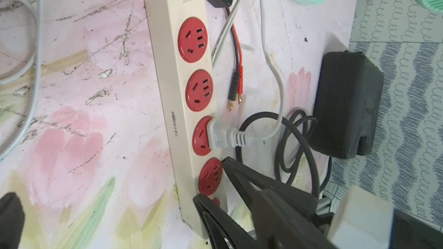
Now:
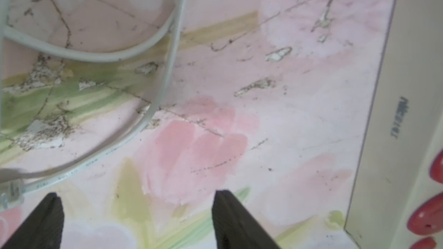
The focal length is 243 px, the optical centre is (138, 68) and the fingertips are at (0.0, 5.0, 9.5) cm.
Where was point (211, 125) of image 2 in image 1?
[75, 128]
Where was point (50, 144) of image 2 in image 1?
out of view
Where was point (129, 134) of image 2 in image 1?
[13, 146]
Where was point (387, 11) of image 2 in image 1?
[151, 46]
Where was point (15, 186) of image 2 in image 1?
out of view
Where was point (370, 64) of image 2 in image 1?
[155, 75]
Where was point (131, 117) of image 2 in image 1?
[13, 131]
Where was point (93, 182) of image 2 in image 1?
out of view
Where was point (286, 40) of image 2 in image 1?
[107, 65]
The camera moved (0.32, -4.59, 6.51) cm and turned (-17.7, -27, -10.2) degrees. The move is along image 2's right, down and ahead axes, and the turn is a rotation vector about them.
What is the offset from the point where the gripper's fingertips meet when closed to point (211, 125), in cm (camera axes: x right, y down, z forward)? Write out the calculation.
Same point in image 1: (75, 128)
Lens distortion: small
Corrected for the turn = (75, 128) rotated by (17.7, 27, 10.2) degrees = (190, 49)
Shift in y = 49 - 125 = -76 px
Pixels from centre = 49 - 68 = -19 px
Depth = (focal length × move down - pixels from centre × move ahead) / shift = (243 × (-4.59) - (-19) × 6.51) / (-76) = (-1115.37 - (-123.69)) / (-76) = -991.68 / (-76) = 13.0 cm
Right of the camera ≈ 3.9 cm
Down from the camera ≈ 2.9 cm
Offset = (right, down, depth) - fingertips = (3.9, 2.9, 13.0) - (0.0, 5.0, 9.5) = (3.9, -2.1, 3.5) cm
If I closed now, would that point be between the fingertips? no
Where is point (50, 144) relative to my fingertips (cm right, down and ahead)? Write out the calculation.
Same point in image 1: out of view, so can't triangulate
Estimated depth ≈ 12.0 cm
Right of the camera ≈ -4.3 cm
Down from the camera ≈ 3.5 cm
Offset = (right, down, depth) - fingertips = (-4.3, 3.5, 12.0) - (0.0, 5.0, 9.5) = (-4.3, -1.5, 2.5) cm
If I closed now, would that point be between the fingertips? no
